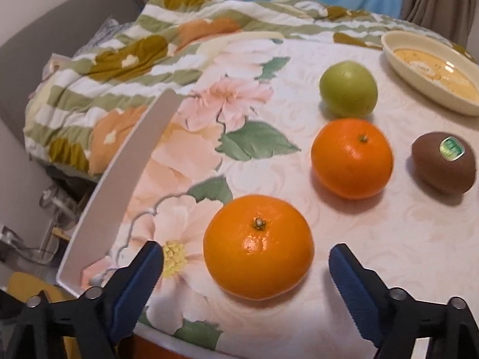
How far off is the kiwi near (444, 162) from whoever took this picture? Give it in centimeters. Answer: around 13.0 cm
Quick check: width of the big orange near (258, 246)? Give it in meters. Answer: around 0.056 m
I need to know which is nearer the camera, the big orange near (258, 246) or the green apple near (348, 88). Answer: the big orange
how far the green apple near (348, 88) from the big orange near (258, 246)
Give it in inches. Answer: around 5.9 in
